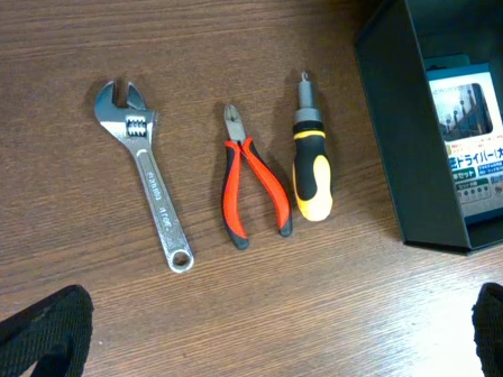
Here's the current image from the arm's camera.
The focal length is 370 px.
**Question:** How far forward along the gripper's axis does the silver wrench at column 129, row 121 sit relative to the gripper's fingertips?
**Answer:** About 185 mm, forward only.

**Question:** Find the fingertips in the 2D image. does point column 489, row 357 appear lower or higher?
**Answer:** Point column 489, row 357 is lower in the 2D image.

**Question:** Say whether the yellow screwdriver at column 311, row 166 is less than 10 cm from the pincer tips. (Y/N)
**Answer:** N

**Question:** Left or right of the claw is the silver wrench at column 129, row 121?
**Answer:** Hmm, left.

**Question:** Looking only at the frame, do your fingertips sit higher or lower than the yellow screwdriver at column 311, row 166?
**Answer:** The fingertips are lower in the frame.

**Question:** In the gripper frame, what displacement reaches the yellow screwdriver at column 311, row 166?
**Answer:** It's 15 mm right, 40 mm down and 177 mm forward in the gripper's frame.

